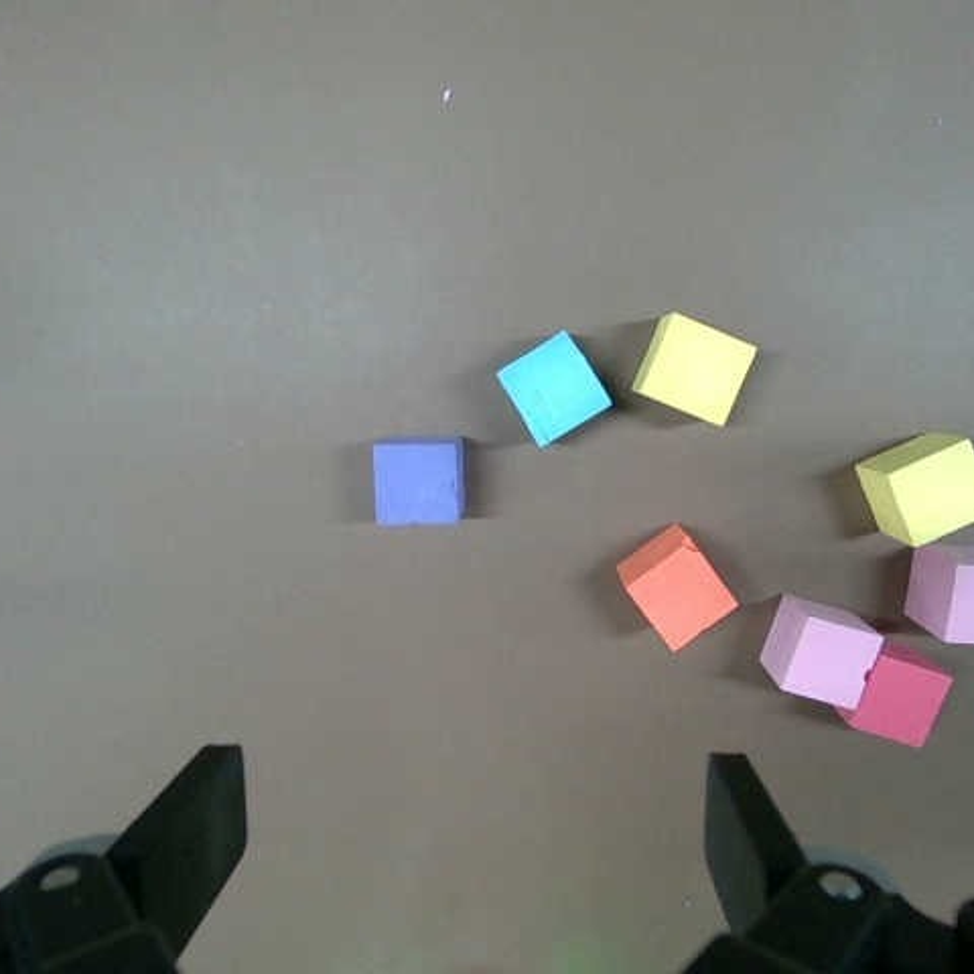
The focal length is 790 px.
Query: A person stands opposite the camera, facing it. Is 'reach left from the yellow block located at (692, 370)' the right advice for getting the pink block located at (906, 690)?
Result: Yes
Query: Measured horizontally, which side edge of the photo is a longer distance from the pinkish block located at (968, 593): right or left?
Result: Left
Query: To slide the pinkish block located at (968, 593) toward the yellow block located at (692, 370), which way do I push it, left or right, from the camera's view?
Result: Left
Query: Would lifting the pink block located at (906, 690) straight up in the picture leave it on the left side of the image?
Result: No
